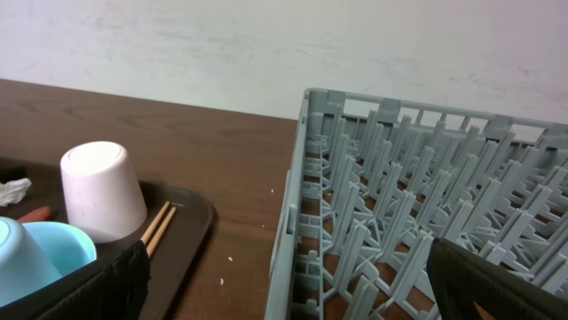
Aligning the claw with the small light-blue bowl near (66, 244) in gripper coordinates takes 183 millimeters to the left and 95 millimeters down.
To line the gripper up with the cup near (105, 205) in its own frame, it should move 169 millimeters to the left and 83 millimeters down.
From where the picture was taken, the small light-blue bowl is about 242 millimeters away.
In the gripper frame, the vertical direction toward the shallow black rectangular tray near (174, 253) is down.
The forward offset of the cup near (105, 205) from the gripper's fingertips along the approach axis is 157 millimeters.
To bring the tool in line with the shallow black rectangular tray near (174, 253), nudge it left.
